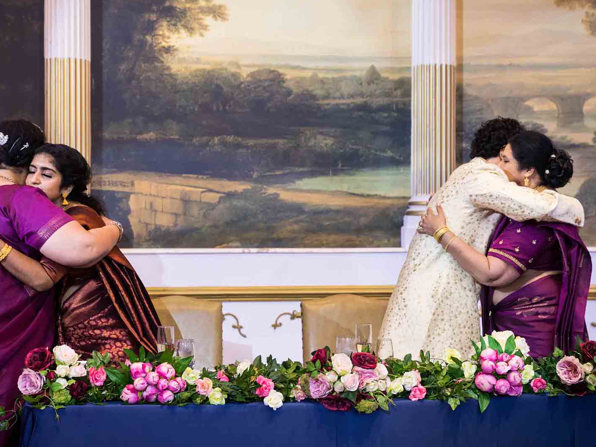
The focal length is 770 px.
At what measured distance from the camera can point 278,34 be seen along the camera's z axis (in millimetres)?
4732

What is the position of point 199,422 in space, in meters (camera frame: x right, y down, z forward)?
(-0.27, 0.55, 2.13)

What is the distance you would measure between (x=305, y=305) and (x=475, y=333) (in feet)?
3.00

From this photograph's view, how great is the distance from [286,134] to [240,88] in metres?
0.40

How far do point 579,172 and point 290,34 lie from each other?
1.97m

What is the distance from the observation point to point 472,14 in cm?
484

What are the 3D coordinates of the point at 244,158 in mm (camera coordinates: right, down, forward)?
(-329, -399, 4684)

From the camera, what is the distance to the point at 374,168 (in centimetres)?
479

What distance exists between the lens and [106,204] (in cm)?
455

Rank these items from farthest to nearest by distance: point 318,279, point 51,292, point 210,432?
point 318,279 → point 51,292 → point 210,432

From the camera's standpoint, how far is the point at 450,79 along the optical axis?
181 inches

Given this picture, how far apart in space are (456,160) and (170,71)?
184 centimetres

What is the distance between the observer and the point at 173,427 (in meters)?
2.12

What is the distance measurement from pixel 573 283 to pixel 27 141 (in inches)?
79.8

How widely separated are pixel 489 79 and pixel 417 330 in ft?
8.09

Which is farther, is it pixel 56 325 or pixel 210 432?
pixel 56 325

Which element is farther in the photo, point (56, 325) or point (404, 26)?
point (404, 26)

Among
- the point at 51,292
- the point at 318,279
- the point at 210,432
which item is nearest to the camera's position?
the point at 210,432

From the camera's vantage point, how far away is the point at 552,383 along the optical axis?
234 cm

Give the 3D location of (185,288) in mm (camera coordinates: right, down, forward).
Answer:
(-627, 361, 4261)

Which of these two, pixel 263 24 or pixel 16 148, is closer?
pixel 16 148

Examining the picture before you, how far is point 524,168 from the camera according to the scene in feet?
9.67

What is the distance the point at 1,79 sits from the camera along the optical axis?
4417mm
